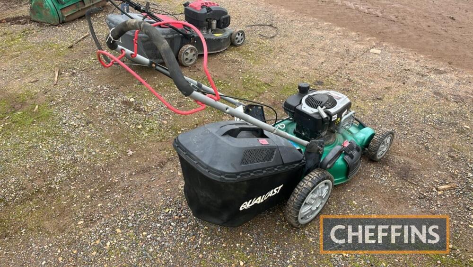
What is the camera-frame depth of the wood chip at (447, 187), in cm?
351.8
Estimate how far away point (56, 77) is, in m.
5.441
